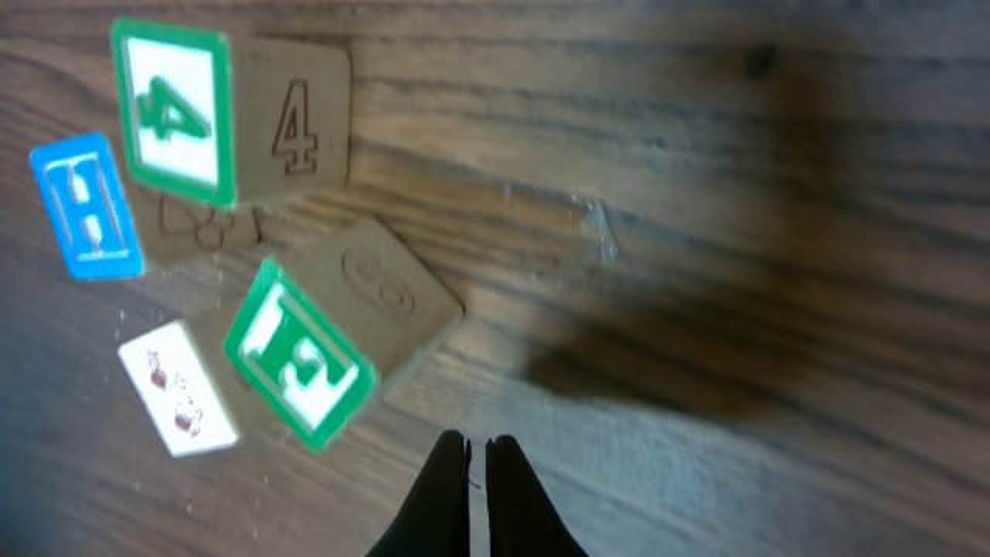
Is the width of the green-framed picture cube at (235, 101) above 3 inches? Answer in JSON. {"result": false}
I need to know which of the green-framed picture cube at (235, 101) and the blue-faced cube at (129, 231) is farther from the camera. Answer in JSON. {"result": "blue-faced cube"}
